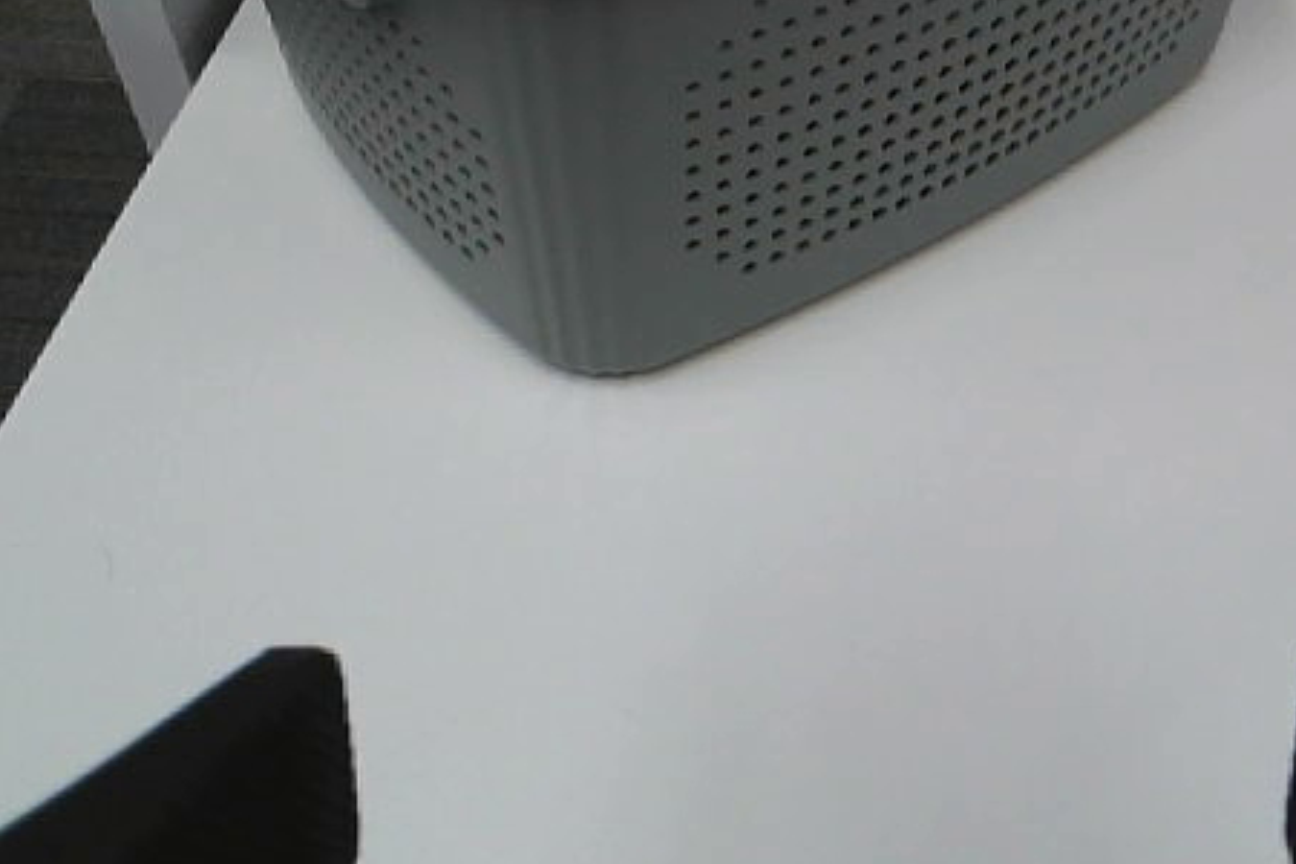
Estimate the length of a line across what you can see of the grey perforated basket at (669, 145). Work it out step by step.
Actual size ≈ 34.9 cm
Edge pixels: (290, 64), (1209, 52)
Apparent size = √((1209 - 290)² + (64 - 52)²) = 919 px
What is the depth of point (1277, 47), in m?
0.62
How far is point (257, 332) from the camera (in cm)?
48.2
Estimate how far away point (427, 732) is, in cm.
38.7
